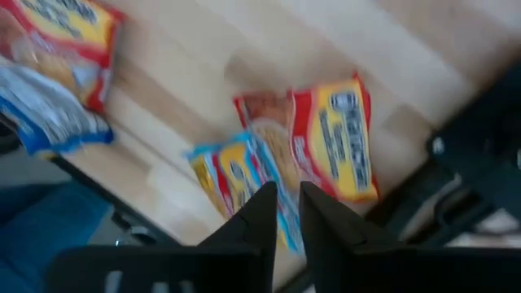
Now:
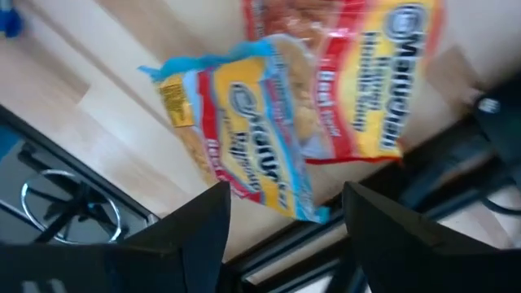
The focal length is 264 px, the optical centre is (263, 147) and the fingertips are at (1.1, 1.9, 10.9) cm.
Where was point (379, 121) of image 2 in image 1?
[350, 168]
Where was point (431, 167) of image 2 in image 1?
[408, 201]
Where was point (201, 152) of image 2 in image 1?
[223, 207]
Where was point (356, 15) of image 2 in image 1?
[308, 101]
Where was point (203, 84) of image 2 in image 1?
[215, 161]
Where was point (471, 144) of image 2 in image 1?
[437, 178]
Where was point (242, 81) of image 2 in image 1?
[235, 158]
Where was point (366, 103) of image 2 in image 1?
[335, 156]
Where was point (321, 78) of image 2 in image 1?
[295, 147]
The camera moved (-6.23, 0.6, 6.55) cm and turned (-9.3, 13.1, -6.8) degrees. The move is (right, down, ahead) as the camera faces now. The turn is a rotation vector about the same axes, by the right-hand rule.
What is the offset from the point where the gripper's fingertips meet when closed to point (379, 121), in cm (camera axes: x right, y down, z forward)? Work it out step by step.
Same point in image 1: (350, 168)
Lens distortion: small
With the camera's turn undone = (350, 168) rotated by (9.3, -13.1, 6.8) degrees = (286, 131)
Parallax in x = 286 - 379 = -93 px
Pixels from centre = 286 - 263 = 23 px
Depth = (focal length × move right - pixels from centre × move ahead) / parallax = (264 × (-6.23) - 23 × 6.55) / (-93) = (-1644.72 - 150.65) / (-93) = -1795.37 / (-93) = 19.3 cm
Right of the camera = (x - centre x) × depth / focal length = (379 - 263) × 19.3 / 264 = 8.5 cm
Down from the camera = (y - centre y) × depth / focal length = (121 - 147) × 19.3 / 264 = -1.9 cm
Offset = (right, down, depth) - fingertips = (8.5, -1.9, 19.3) - (1.1, 1.9, 10.9) = (7.4, -3.8, 8.4) cm
Between the fingers? no
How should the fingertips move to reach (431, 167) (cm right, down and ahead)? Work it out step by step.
Same point in image 1: (408, 201)
Lens distortion: small
With the camera's turn undone = (408, 201) rotated by (9.3, -13.1, 6.8) degrees = (331, 166)
Parallax in x = 331 - 431 = -100 px
Pixels from centre = 331 - 263 = 68 px
Depth = (focal length × move right - pixels from centre × move ahead) / parallax = (264 × (-6.23) - 68 × 6.55) / (-100) = (-1644.72 - 445.4) / (-100) = -2090.12 / (-100) = 20.9 cm
Right of the camera ≈ 13.5 cm
Down from the camera ≈ 1.6 cm
Offset = (right, down, depth) - fingertips = (13.5, 1.6, 20.9) - (1.1, 1.9, 10.9) = (12.4, -0.3, 10.0) cm
Between the fingers? no
